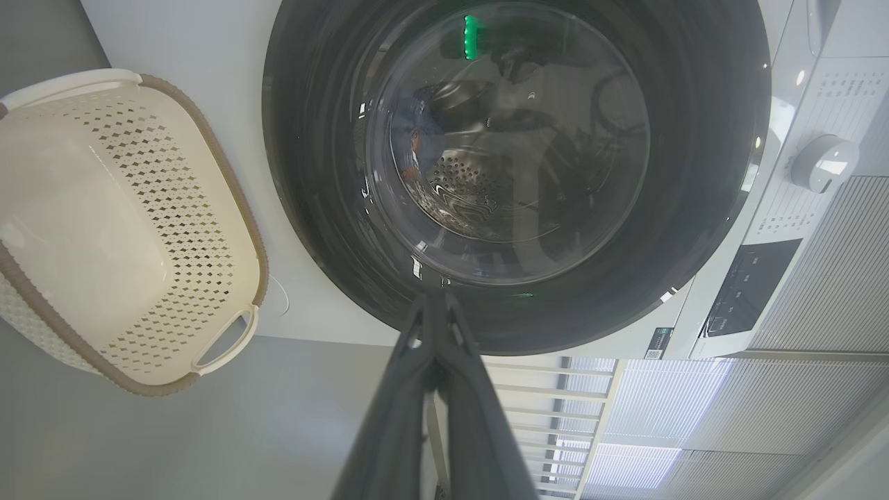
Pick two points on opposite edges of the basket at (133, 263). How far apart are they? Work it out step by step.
Actual size ≈ 27.8 cm
Edge pixels: (133, 73), (133, 392)
Apparent size = 392 − 73 = 319 px
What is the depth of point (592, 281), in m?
0.375
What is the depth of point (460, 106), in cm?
35.2
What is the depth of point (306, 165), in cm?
34.1
